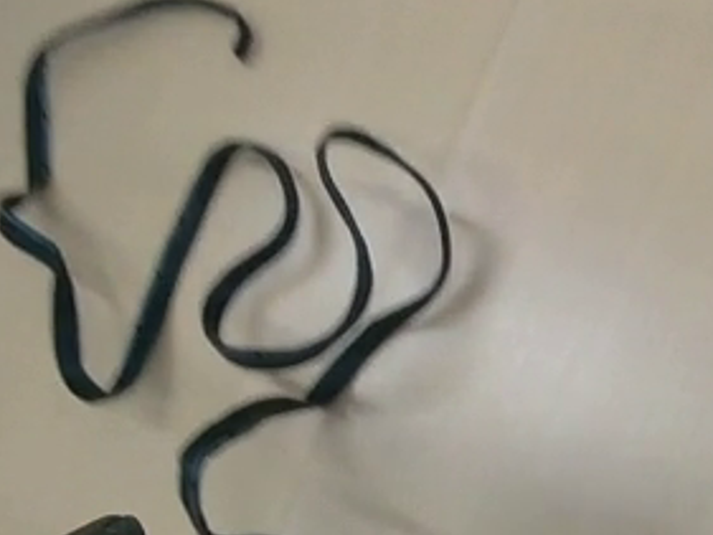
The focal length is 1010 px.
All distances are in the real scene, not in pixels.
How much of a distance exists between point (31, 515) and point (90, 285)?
0.067 m

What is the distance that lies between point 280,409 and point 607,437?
85 mm

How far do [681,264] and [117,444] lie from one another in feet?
0.515

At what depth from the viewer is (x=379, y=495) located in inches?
9.70

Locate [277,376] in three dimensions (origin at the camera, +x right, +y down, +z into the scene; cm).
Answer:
(-2.0, 2.9, 26.6)

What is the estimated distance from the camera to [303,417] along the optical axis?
10.24 inches

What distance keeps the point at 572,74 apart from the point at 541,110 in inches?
0.46

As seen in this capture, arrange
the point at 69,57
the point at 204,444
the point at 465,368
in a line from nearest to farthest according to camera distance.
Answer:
1. the point at 465,368
2. the point at 204,444
3. the point at 69,57

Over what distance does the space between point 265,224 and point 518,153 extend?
2.81 inches

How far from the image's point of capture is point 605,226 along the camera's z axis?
244 mm

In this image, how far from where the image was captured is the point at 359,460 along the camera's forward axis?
25.1 cm

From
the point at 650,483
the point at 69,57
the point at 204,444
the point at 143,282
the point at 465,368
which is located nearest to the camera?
the point at 650,483

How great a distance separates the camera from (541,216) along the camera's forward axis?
0.250 metres

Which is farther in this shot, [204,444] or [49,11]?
[49,11]

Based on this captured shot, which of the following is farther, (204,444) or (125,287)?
(125,287)

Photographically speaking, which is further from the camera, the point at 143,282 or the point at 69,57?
the point at 69,57

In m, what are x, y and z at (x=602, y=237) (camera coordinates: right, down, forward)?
(0.060, -0.007, 0.243)

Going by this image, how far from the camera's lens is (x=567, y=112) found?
0.838 feet

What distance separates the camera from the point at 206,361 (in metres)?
0.275

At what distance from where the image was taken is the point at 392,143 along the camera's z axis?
0.892 feet

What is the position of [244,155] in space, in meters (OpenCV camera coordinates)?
(-0.030, -0.030, 0.288)

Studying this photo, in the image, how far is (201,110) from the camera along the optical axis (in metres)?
0.298

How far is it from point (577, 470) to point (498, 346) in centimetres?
3.7
